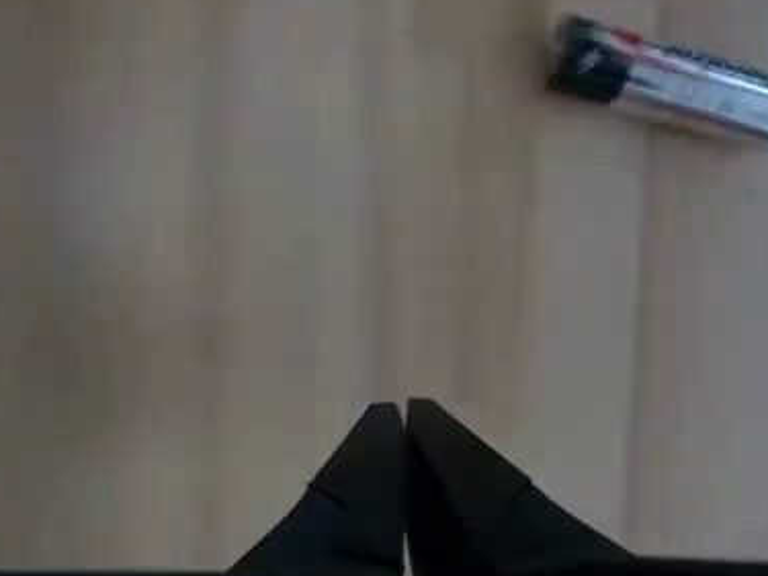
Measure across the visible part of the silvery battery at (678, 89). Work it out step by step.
True span ≈ 1.5 cm
Edge pixels: (670, 121), (690, 50)
Apparent span = √((690 - 670)² + (121 - 50)²) = 74 px
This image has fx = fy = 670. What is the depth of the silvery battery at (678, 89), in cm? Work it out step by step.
Depth = focal length × true span / apparent span = 670 × 1.5 / 74 = 13.6 cm
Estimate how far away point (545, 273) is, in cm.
14.5
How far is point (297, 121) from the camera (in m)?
0.138
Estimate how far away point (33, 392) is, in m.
0.142
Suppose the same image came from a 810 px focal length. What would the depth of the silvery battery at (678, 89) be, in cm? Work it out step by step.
Depth = focal length × true span / apparent span = 810 × 1.5 / 74 = 16.4 cm
